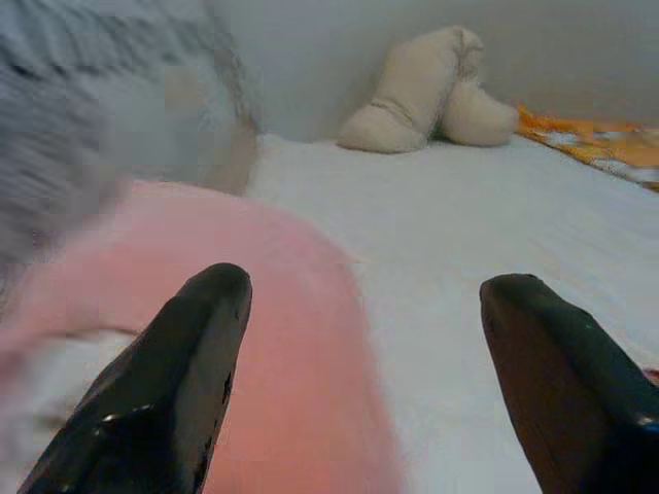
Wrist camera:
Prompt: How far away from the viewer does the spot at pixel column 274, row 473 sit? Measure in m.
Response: 0.171m

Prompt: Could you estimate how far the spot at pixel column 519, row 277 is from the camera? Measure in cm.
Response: 9.5cm

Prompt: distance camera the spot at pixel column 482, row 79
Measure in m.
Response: 1.075m

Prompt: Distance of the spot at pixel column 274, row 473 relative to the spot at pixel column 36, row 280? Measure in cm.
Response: 14.3cm

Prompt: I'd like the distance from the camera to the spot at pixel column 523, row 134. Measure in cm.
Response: 115.3cm

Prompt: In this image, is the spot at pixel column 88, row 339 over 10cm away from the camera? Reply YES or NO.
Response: YES

